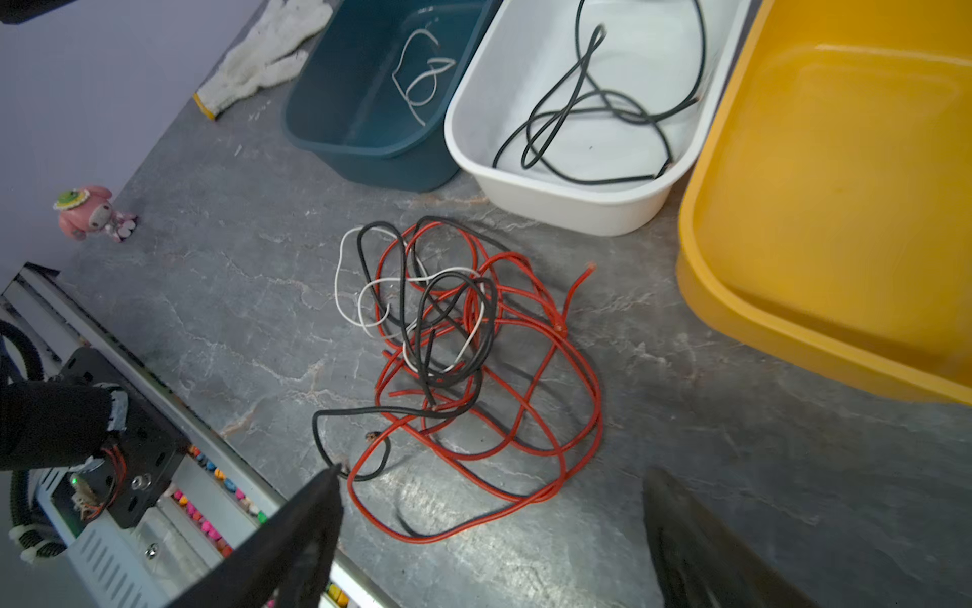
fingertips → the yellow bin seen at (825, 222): 25.5 cm
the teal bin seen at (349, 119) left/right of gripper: left
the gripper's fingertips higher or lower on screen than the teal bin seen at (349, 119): lower
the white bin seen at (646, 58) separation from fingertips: 33.0 cm
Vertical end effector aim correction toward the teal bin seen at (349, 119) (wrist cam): up
